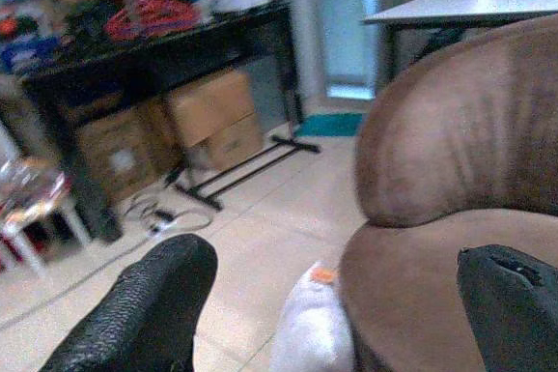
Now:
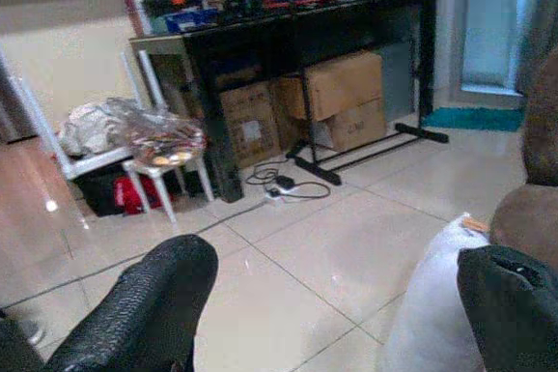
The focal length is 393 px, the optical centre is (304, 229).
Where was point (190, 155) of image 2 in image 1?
[51, 205]
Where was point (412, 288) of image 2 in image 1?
[276, 343]
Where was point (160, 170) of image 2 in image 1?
[18, 225]
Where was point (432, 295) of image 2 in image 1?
[289, 353]
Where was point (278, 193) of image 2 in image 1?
[158, 229]
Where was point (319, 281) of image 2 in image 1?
[206, 322]
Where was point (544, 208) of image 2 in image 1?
[376, 254]
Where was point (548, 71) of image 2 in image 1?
[365, 132]
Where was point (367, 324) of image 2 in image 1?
[255, 361]
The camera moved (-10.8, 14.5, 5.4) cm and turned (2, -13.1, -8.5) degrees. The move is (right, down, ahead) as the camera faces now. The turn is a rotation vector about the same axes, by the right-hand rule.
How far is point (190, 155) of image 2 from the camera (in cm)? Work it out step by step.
In image 1: (51, 205)
Lens distortion: small
Without the rotation = (51, 205) rotated by (-2, 13.1, 8.5) degrees = (168, 194)
Disparity in y = 194 - 155 = 39 px
Pixels from centre = 194 - 229 = -35 px
Depth = (focal length * move down - pixels from centre * move ahead) / disparity = (393 * 14.5 - (-35) * 5.4) / 39 = (5698.5 - (-189)) / 39 = 5887.5 / 39 = 151.0 cm
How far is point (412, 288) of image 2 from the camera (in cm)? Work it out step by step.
In image 1: (276, 343)
Lens distortion: small
Without the rotation = (276, 343) rotated by (-2, 13.1, 8.5) degrees = (348, 360)
Disparity in y = 360 - 288 = 72 px
Pixels from centre = 360 - 229 = 131 px
Depth = (focal length * move down - pixels from centre * move ahead) / disparity = (393 * 14.5 - 131 * 5.4) / 72 = (5698.5 - 707.4) / 72 = 4991.1 / 72 = 69.3 cm
